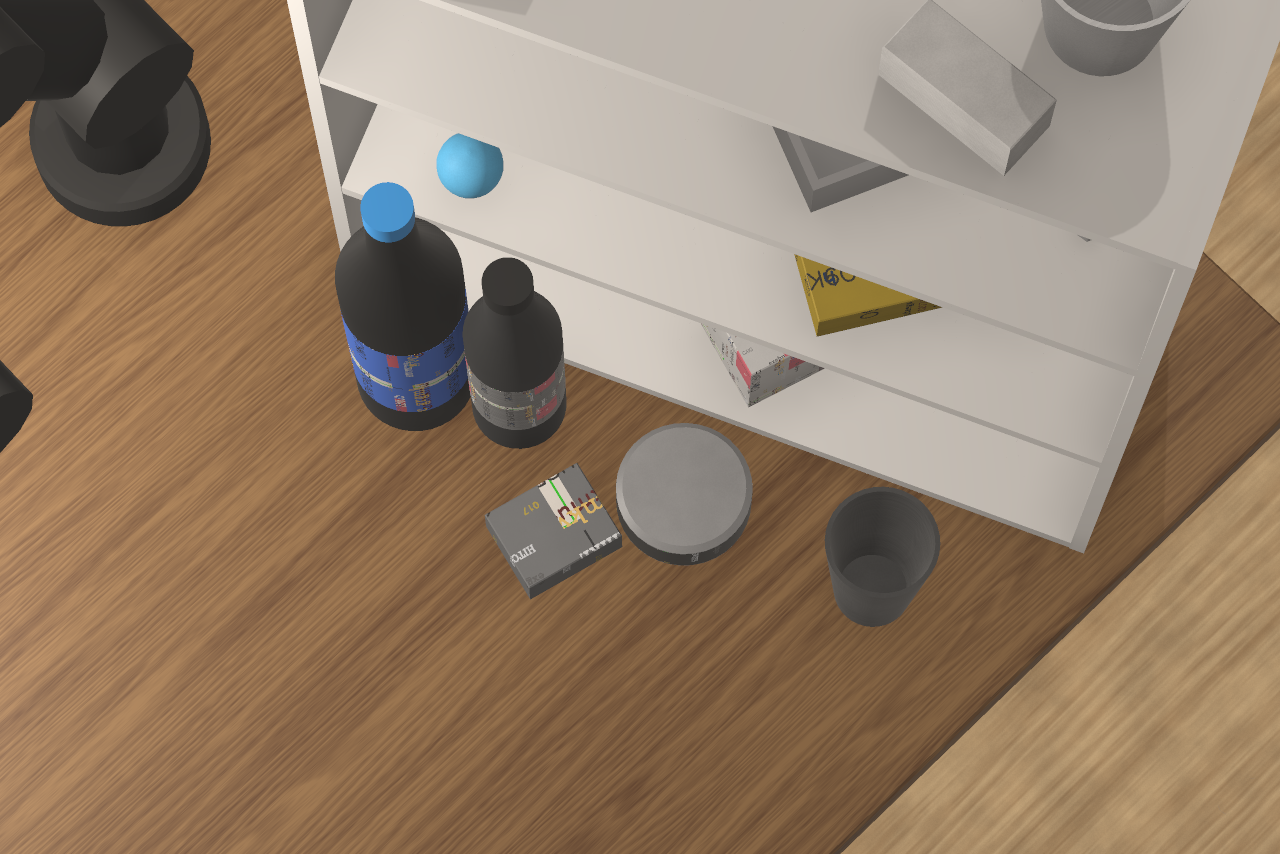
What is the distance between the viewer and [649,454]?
2.453 m

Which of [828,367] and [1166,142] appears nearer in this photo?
[1166,142]

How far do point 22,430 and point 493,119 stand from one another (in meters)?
0.475

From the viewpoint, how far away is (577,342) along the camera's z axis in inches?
98.50

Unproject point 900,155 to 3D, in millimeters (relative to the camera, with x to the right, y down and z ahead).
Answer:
(131, -137, 1988)

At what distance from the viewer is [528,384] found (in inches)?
93.36

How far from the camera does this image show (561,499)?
8.045 feet

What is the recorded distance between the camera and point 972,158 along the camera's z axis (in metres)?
1.987

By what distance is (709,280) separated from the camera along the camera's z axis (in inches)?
91.82

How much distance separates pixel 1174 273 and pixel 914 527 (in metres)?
0.447

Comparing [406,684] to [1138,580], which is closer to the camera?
[406,684]

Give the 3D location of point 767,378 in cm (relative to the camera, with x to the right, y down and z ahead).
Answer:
(7.9, -3.0, 245.1)

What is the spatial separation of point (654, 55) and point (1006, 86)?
0.595ft

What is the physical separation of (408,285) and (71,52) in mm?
243

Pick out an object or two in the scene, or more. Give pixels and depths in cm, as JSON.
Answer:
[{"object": "bottle", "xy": [514, 358], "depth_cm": 234.2}, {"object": "can", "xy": [683, 494], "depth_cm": 244.6}]

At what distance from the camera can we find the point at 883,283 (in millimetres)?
2156

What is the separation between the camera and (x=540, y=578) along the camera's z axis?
2.437 meters

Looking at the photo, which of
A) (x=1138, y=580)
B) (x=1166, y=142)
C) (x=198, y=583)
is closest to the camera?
(x=1166, y=142)
